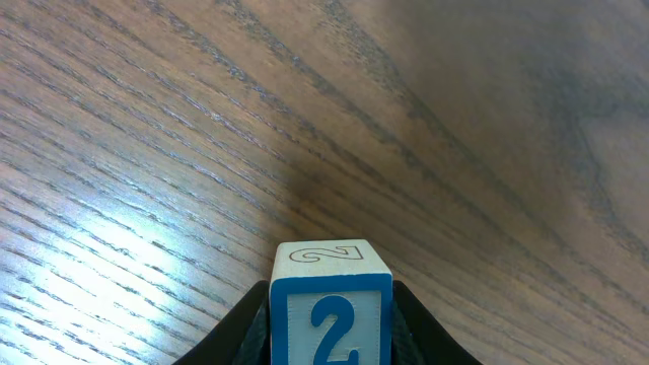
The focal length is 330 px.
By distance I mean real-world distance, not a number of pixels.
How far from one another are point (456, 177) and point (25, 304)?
0.144 meters

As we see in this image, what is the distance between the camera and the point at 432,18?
10.9 cm

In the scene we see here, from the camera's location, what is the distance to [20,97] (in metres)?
0.094

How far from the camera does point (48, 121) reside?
9.5cm

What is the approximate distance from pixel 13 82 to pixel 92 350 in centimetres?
8.4

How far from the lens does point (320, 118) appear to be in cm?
10.7

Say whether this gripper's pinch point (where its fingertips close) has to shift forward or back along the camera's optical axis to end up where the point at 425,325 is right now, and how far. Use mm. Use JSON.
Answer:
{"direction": "back", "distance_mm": 28}

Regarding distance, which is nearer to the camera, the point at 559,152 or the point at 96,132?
the point at 96,132

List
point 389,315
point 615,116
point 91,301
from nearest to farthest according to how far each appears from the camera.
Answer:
point 389,315
point 91,301
point 615,116

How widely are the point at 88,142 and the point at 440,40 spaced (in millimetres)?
116

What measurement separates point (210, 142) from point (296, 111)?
0.094 ft

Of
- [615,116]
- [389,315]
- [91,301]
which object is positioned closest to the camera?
[389,315]

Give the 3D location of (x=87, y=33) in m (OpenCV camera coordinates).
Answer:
(-0.070, -0.043, 0.095)

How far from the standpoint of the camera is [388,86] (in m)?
0.109

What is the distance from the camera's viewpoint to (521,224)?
12.2 cm

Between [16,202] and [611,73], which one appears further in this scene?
[611,73]

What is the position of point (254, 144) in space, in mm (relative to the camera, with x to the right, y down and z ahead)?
(-23, -12, 105)

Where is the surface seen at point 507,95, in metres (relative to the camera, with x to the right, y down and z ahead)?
(0.064, -0.031, 0.116)

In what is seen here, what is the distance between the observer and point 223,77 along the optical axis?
0.101 metres

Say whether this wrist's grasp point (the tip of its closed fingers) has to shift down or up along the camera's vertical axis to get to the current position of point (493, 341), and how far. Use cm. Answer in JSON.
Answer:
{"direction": "down", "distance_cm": 2.7}

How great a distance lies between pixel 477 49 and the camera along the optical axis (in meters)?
0.112

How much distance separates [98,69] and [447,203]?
0.391ft

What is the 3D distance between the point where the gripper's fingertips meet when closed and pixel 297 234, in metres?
0.024

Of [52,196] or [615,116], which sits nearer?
[52,196]

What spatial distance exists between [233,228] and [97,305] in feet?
0.159

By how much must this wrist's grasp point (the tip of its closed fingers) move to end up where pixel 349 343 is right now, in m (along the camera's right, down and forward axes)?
(0.007, 0.006, -0.013)

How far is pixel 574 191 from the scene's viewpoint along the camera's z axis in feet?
0.406
